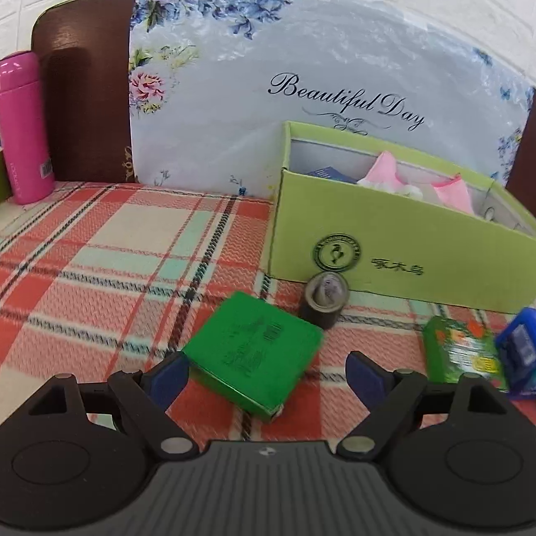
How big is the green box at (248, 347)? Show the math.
Physical size ~ 6.3 cm
Edges: (207, 321), (299, 380)
Size in the image = sqrt((299 - 207)**2 + (380 - 321)**2) = 109 px
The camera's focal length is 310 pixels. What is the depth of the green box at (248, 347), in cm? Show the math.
Distance = focal length * physical size / size in the image = 310 * 6.3 / 109 = 17.9 cm
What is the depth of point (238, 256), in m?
0.25
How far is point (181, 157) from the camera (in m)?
0.33
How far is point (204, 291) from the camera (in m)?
0.22
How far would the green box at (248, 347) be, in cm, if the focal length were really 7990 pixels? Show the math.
Distance = focal length * physical size / size in the image = 7990 * 6.3 / 109 = 461.8 cm
